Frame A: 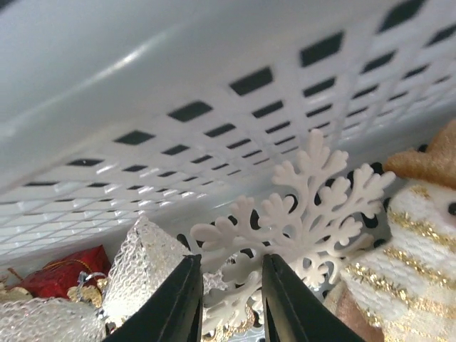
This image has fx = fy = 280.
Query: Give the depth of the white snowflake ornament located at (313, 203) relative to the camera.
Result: 10.3 centimeters
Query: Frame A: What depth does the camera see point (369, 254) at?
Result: 10.7 centimeters
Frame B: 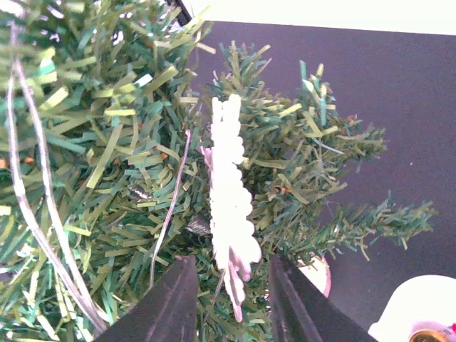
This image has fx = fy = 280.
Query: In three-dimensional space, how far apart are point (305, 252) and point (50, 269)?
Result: 17.2 centimeters
